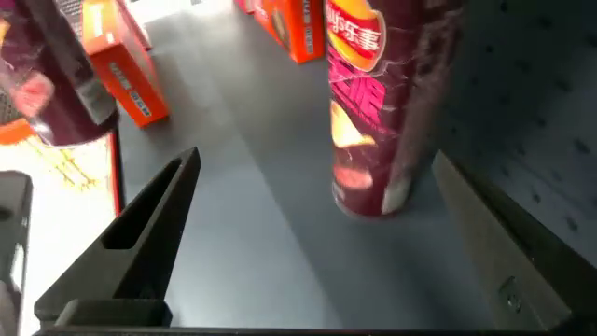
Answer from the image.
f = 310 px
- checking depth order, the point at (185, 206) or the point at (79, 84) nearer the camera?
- The point at (185, 206).
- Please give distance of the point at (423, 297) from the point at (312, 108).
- 9.3 inches.
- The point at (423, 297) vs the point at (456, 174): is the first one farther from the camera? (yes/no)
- Yes.
